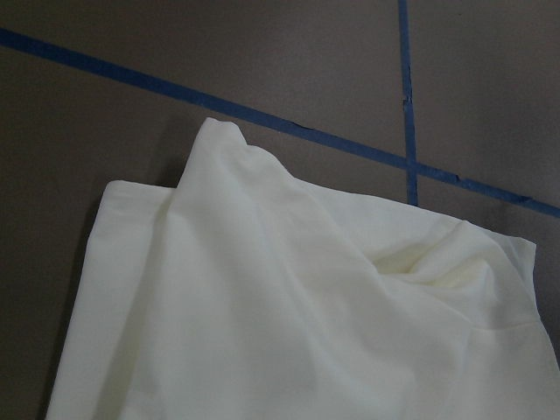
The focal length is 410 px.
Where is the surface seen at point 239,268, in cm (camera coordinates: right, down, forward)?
(-1.9, 2.6, 18.9)

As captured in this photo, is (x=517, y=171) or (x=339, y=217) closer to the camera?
(x=339, y=217)

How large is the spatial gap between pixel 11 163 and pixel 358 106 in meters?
0.20

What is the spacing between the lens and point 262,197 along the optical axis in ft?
0.68

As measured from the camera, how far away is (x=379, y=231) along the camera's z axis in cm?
23.8

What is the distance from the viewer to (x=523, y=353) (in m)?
0.26

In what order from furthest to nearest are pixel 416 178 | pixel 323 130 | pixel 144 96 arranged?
pixel 416 178 > pixel 323 130 > pixel 144 96

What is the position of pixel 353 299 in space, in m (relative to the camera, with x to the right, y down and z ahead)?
(0.038, 0.046, 0.215)

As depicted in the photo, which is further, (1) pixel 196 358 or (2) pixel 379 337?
(2) pixel 379 337

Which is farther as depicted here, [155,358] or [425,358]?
[425,358]

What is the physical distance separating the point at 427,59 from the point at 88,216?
0.890ft

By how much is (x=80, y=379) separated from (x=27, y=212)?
0.243 ft

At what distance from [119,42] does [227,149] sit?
0.273 feet

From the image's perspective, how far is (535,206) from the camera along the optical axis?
0.32 m

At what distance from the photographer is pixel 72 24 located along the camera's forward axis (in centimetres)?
20.7

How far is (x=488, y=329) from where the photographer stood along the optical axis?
0.839 feet

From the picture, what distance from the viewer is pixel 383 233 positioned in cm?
23.9

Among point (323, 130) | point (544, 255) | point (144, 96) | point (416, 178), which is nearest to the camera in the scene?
point (144, 96)

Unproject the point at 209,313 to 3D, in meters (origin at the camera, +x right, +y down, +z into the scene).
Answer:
(-0.032, 0.045, 0.182)

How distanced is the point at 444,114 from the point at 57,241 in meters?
0.27

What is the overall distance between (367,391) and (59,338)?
14.4 centimetres

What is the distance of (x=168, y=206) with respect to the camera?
0.19 metres

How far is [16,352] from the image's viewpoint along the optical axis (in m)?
0.16
